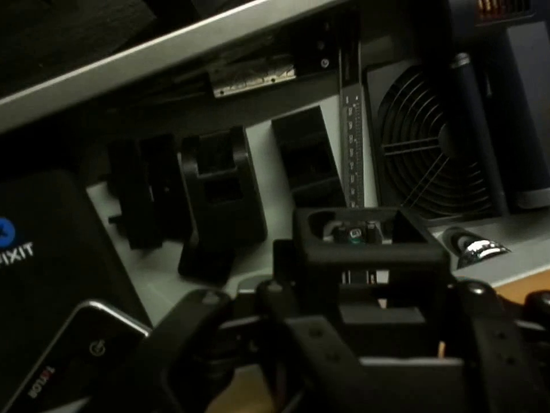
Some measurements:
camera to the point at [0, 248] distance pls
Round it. Around 30 centimetres.
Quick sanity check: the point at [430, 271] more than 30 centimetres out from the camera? No
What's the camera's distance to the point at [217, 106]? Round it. Depth: 32 centimetres.
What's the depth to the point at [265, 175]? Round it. Maybe 33 centimetres.
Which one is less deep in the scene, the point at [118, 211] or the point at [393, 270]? The point at [393, 270] is nearer the lens.
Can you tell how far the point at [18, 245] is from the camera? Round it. 30 centimetres from the camera.
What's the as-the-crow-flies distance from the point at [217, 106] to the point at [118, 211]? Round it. About 11 centimetres apart.
